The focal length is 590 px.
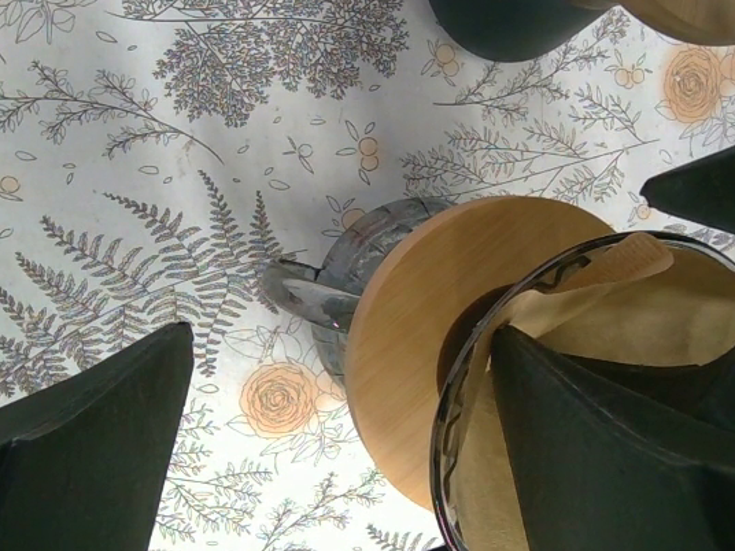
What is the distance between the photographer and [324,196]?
28.9 cm

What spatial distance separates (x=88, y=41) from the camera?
0.812 feet

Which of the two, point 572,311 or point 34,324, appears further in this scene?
point 34,324

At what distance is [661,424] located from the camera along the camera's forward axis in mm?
87

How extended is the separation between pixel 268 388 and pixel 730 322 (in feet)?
0.69

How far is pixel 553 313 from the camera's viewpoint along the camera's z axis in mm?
153

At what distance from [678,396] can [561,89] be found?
0.23 meters

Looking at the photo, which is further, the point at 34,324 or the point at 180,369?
the point at 34,324

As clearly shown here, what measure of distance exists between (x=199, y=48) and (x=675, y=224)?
0.920 ft

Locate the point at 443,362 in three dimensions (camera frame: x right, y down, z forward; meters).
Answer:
(0.025, 0.029, 0.200)

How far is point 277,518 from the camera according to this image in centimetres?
31.2

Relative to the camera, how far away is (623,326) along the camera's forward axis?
155 millimetres

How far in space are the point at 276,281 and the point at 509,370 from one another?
162 millimetres

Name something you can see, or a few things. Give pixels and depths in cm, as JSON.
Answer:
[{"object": "brown paper coffee filter", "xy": [672, 324], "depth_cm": 15.4}]

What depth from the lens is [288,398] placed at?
30.2 centimetres

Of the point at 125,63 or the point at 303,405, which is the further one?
the point at 303,405

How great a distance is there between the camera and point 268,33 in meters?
0.27

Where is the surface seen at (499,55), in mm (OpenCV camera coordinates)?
(65, -108, 289)
